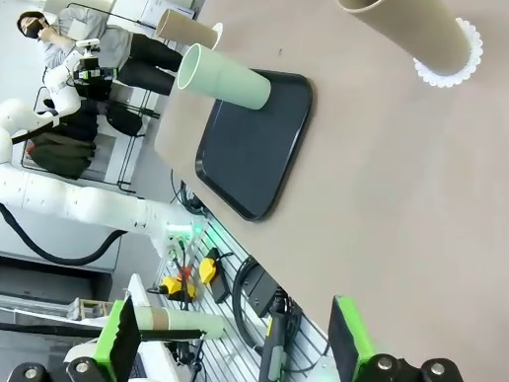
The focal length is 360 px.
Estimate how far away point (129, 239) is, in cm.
424.1
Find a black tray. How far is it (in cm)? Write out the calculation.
Position in the image: (248, 147)
Opposite edges: (226, 202), (278, 72)
Size in pixels = sqrt((278 - 226)**2 + (202 - 72)**2) = 140 px
Actual size ~ 26.4 cm
Distance from the camera = focal length * actual size / size in pixels = 360 * 26.4 / 140 = 67.9 cm
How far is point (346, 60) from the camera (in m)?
0.487
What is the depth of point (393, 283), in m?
0.368
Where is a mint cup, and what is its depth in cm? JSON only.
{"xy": [208, 73], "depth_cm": 57.2}
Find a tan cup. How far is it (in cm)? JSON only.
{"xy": [418, 19], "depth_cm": 25.8}
